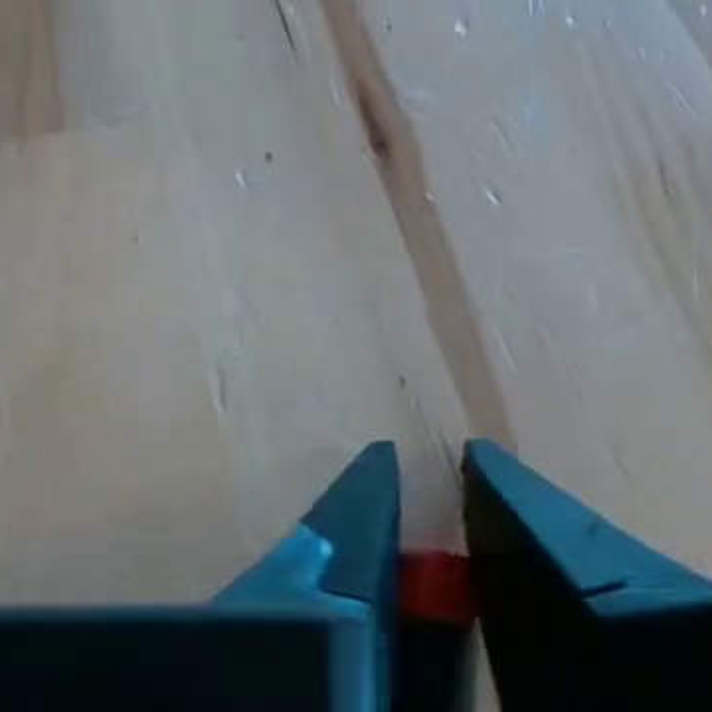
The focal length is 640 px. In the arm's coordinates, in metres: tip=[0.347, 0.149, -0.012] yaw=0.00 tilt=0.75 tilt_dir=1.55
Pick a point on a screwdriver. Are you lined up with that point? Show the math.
Screwdriver: pixel (434, 586)
Going straight down, the gripper lands at: (431, 470)
Error right in the image ≈ -0.001 m
Error up in the image ≈ -0.020 m
Image right, in the arm's axes = (cos(yaw), sin(yaw)) = (cos(0.00), sin(0.00)) = (1.000, 0.000)
Image up, in the arm's axes = (-sin(yaw), cos(yaw)) = (0.000, 1.000)
Move = error right × image right + error up × image up = -0.001 × (1.000, 0.000) + (-0.020) × (0.000, 1.000) = (-0.001, -0.020) m
Goal = tip + move = (0.347, 0.149) + (-0.001, -0.020) = (0.346, 0.129) m
Distance to move = √((-0.001)² + (-0.020)²) = 0.02002 m
Lined up (within 0.02 m)? 0.02002 ≥ 0.02, so no
